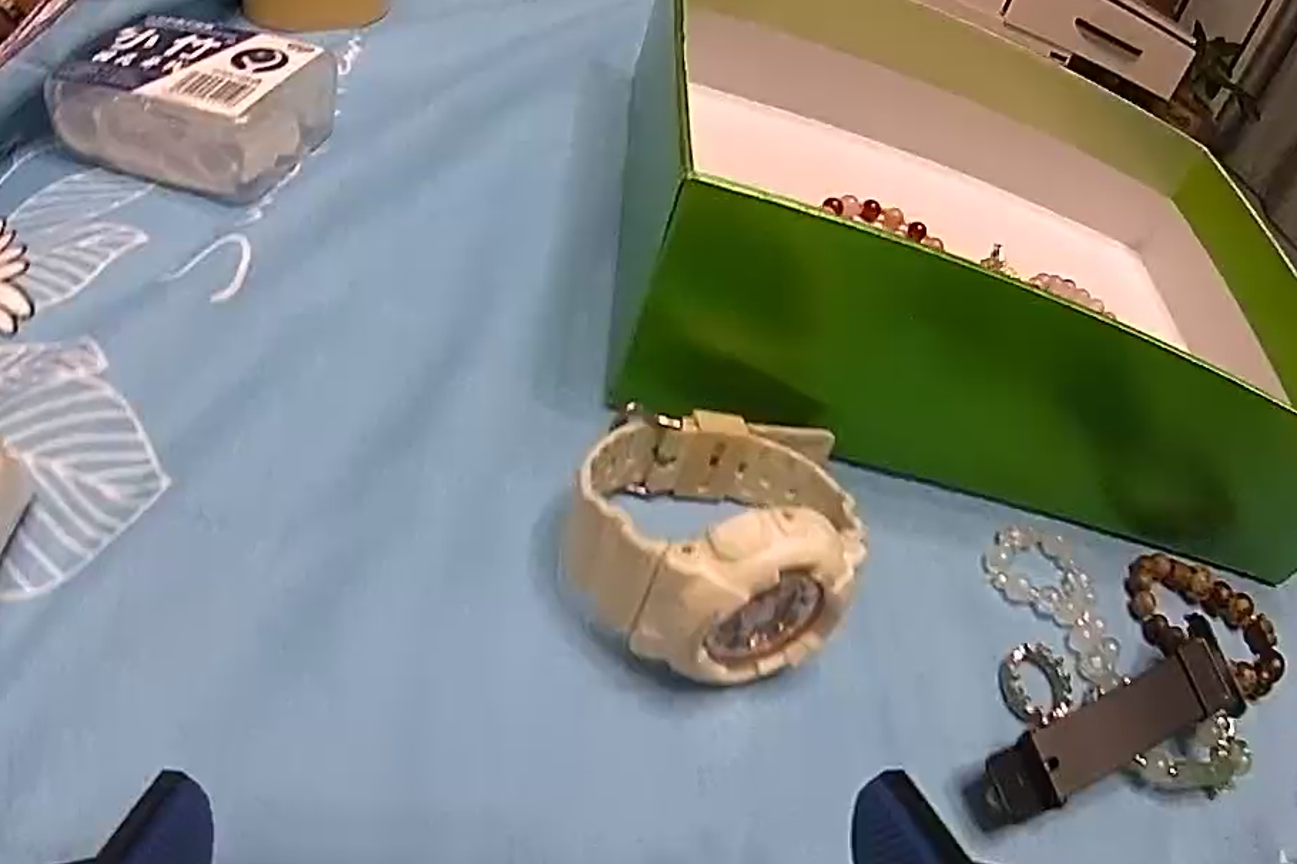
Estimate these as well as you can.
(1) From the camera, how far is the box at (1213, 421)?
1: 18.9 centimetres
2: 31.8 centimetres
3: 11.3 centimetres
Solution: 1
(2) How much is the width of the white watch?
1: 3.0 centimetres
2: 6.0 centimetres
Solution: 2
